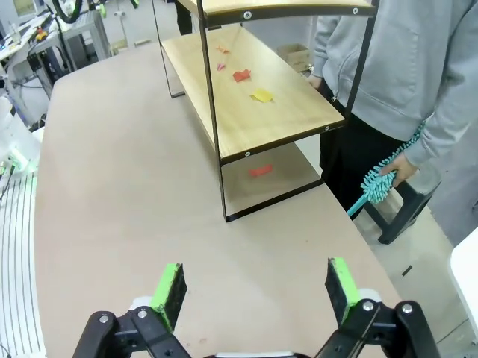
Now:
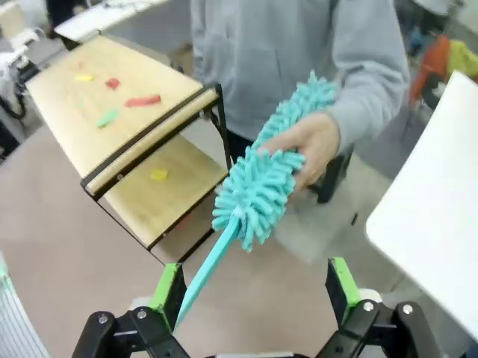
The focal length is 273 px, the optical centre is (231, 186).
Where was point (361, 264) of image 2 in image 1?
hidden
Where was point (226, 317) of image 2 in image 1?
[267, 296]
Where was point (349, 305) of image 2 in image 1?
on the gripper
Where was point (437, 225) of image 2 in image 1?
out of view
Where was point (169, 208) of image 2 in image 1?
[265, 129]
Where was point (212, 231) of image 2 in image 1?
[289, 194]
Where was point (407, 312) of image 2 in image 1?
on the gripper
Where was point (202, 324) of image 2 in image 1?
[233, 292]
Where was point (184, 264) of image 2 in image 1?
[243, 216]
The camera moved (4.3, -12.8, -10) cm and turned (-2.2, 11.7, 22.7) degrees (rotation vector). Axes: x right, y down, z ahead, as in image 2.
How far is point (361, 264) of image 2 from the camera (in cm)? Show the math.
Match in image 1: hidden, so can't triangulate
Depth by eye ≈ 128.6 cm
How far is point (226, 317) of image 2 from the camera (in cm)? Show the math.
Match in image 1: (267, 296)
Lens distortion: too large to triangulate
Depth by eye ≈ 50.5 cm
